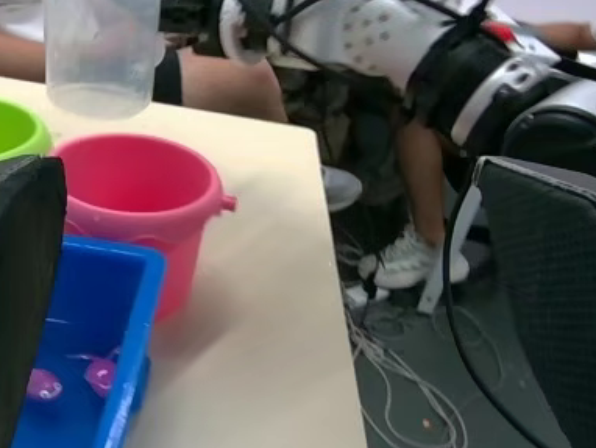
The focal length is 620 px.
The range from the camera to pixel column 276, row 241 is 44 centimetres.
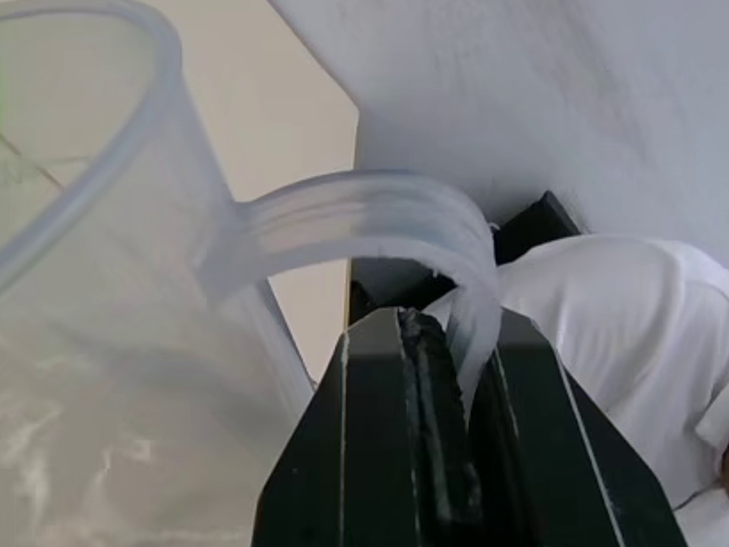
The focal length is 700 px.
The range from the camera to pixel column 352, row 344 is 8 centimetres.
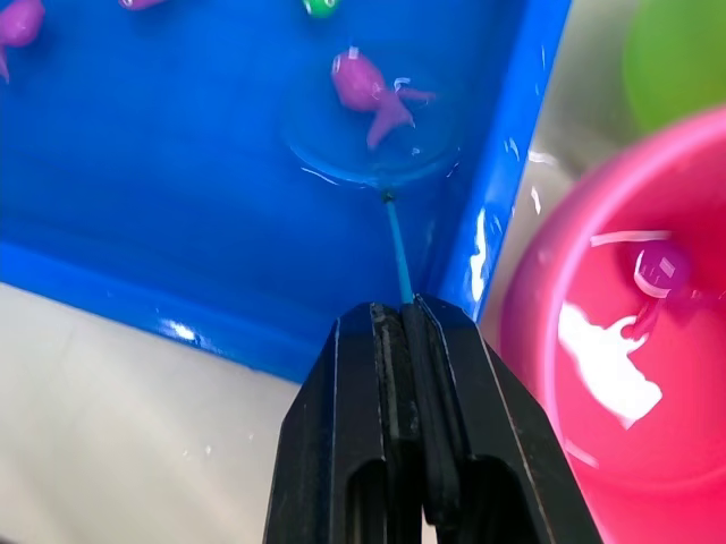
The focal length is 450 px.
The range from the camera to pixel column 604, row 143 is 18 centimetres.
